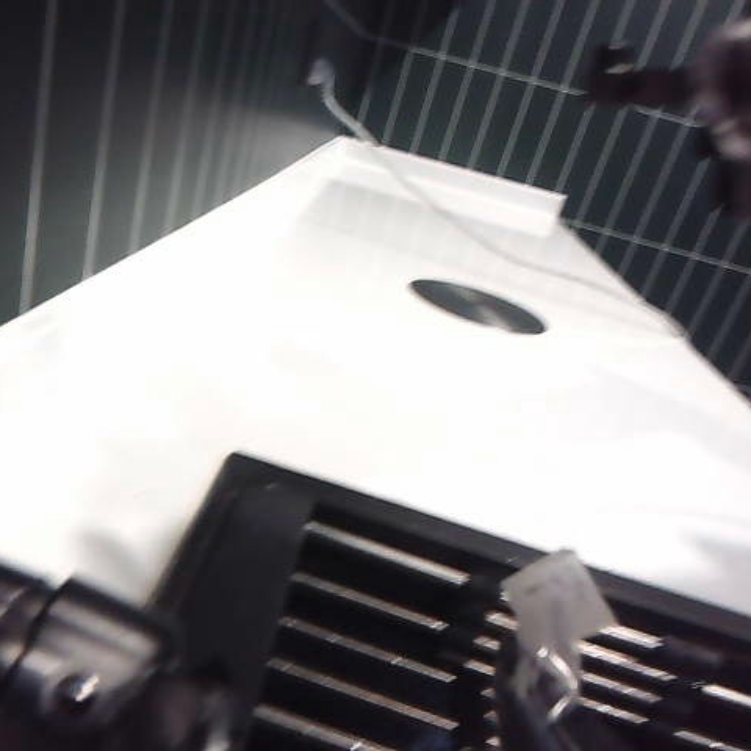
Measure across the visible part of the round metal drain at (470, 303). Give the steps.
Real size: about 16.3 cm
Opposite edges: (412, 284), (544, 328)
Size in the image = sqrt((544 - 412)^2 + (328 - 284)^2) = 139 px
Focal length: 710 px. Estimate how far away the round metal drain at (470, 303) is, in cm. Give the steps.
Depth = focal length * real size / size in the image = 710 * 16.3 / 139 = 83.3 cm
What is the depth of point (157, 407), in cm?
43.8
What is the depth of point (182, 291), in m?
0.62
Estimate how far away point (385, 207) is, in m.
1.30
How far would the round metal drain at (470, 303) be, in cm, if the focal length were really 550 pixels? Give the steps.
Depth = focal length * real size / size in the image = 550 * 16.3 / 139 = 64.5 cm
